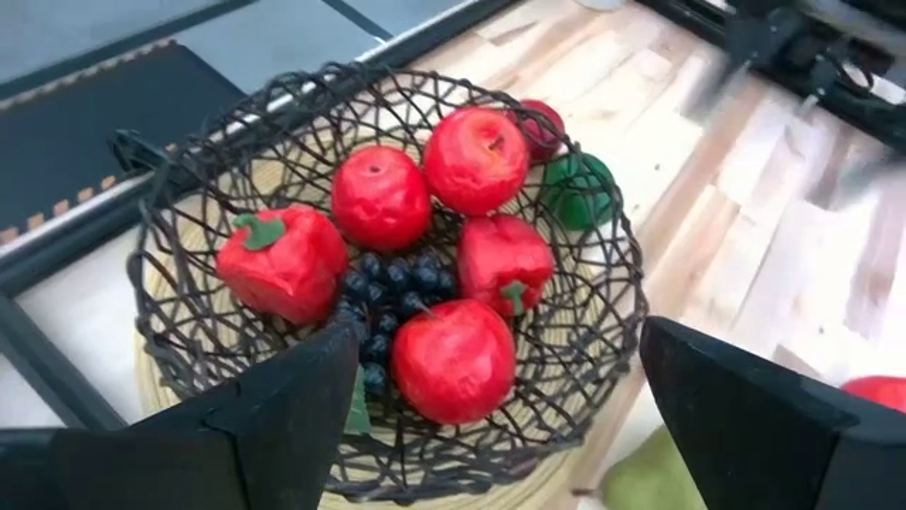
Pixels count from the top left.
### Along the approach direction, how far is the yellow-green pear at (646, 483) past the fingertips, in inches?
5.4 in in the pointing direction.

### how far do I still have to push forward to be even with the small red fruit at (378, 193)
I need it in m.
Something like 0.238 m.

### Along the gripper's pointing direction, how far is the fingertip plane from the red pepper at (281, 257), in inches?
I'd say 6.7 in.

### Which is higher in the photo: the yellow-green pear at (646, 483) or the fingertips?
The fingertips are higher in the photo.

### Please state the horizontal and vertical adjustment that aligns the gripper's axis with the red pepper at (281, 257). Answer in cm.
The gripper should go 12.0 cm to the left and 4.0 cm down.

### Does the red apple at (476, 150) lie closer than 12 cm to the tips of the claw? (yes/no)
No

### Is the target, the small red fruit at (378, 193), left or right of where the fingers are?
Hmm, left.

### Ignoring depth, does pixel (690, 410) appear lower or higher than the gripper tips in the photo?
In the photo, pixel (690, 410) appears lower than the gripper tips.

